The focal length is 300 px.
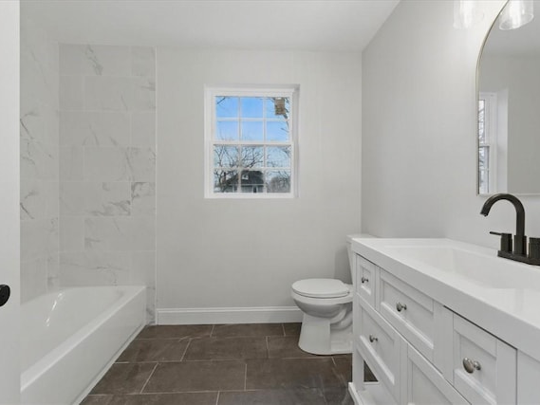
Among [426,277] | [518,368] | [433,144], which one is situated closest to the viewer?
[518,368]

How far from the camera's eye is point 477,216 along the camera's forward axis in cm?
140

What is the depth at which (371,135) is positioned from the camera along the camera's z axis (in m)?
2.59

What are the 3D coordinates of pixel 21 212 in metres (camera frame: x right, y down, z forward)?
(-1.84, 0.08, 2.22)

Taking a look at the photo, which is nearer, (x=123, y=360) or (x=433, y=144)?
(x=433, y=144)

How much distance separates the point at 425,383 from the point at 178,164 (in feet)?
7.84

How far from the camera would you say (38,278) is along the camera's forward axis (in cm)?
245

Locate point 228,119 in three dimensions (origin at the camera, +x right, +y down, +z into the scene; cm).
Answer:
(-40, -79, 287)

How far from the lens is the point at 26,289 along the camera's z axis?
7.62 feet

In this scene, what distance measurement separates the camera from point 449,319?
81 cm

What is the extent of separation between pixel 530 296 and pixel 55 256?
317 cm

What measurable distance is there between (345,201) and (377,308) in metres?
1.57

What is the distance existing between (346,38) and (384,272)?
2.12 metres

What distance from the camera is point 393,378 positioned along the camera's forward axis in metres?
1.16

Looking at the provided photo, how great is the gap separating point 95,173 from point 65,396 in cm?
178

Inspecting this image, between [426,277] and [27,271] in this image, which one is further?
[27,271]

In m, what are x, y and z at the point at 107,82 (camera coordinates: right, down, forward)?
(-1.44, -1.06, 2.67)

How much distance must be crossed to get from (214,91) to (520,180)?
8.01ft

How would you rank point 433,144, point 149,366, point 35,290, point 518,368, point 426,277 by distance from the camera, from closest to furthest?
point 518,368 < point 426,277 < point 433,144 < point 149,366 < point 35,290

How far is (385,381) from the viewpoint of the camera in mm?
1223

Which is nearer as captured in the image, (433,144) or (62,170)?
(433,144)

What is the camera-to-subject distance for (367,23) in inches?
91.8

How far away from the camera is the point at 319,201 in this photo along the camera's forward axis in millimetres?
2796
